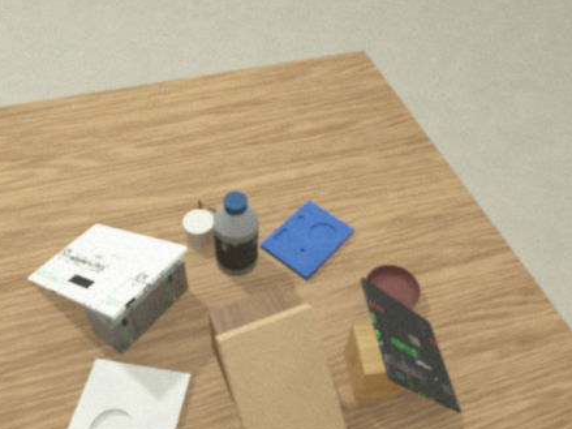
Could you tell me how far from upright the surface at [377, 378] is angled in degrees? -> approx. 2 degrees
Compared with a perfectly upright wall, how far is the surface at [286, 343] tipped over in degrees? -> approx. 49 degrees
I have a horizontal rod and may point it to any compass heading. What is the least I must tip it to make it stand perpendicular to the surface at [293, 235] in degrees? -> approx. 88 degrees
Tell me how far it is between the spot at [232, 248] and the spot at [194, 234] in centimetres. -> approx. 8 cm
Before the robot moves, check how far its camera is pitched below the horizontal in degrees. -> approx. 50 degrees
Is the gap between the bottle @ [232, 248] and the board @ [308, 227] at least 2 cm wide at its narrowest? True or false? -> false
